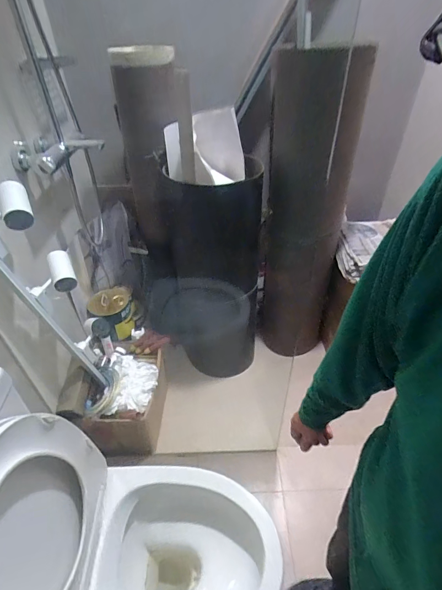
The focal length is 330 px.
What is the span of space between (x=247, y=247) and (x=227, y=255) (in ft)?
0.29

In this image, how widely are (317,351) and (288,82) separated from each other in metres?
1.17

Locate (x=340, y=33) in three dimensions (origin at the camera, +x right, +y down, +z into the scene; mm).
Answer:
(439, -961, 1217)

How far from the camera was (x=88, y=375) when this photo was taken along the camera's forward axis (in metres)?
1.17

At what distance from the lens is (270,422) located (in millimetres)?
1365

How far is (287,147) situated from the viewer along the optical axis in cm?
129.4

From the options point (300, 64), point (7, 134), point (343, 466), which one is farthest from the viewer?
point (343, 466)

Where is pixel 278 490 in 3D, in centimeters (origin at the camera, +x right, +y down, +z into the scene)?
(20.9, 70.9, 120.0)

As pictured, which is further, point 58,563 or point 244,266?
point 244,266

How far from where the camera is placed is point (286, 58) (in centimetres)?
110.1

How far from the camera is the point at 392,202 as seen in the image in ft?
5.62

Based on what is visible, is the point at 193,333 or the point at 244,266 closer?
the point at 193,333

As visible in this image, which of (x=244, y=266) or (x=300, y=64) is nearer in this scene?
(x=300, y=64)

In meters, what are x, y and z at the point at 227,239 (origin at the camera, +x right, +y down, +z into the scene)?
(0.027, -0.221, 1.304)

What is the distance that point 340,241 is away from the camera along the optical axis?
1381 mm

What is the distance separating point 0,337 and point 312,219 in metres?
1.19

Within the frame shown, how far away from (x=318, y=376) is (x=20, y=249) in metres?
1.00

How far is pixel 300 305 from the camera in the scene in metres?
1.63

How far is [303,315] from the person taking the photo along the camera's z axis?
64.89 inches

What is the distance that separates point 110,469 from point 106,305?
696 mm

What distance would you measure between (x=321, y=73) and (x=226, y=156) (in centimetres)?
50.8

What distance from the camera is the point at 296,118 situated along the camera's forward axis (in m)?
1.26

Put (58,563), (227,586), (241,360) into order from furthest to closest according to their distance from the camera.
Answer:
(241,360), (227,586), (58,563)
